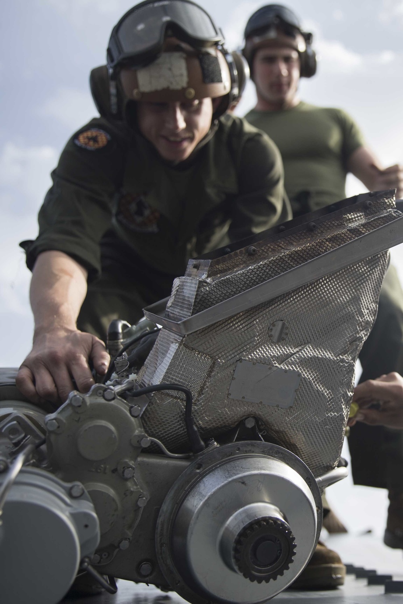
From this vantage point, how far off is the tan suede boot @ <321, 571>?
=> 67.9 in.
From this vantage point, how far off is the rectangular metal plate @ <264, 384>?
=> 55.0 in.
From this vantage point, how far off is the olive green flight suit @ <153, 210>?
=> 82.3 in.
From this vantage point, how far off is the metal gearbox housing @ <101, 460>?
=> 52.2 in.
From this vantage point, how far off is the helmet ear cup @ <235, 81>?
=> 78.0 in.
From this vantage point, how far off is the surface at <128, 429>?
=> 52.5 in.
